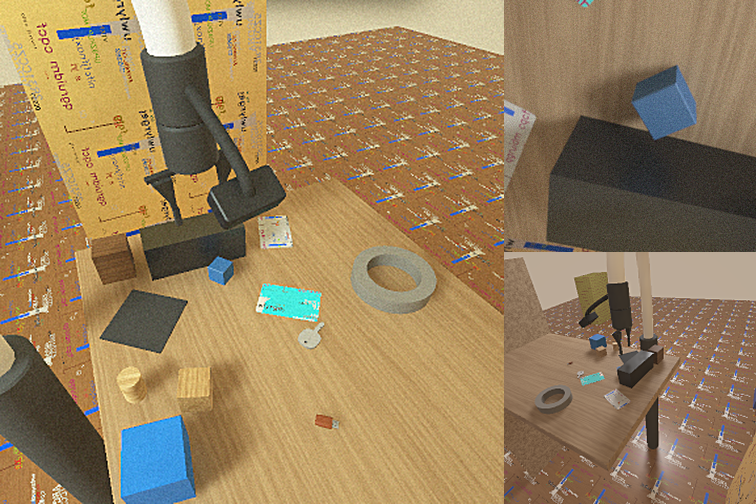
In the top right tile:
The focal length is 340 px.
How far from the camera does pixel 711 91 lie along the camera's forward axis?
0.675 ft

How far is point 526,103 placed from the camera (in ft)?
0.754

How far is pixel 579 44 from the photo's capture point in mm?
204

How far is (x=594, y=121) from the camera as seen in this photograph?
22.5cm

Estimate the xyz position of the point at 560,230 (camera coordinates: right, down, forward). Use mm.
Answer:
(-40, 61, 197)

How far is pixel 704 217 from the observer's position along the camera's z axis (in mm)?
177

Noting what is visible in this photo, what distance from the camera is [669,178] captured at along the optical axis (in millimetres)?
189

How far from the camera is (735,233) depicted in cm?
18.0

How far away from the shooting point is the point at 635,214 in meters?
0.183

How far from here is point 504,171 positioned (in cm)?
26.3
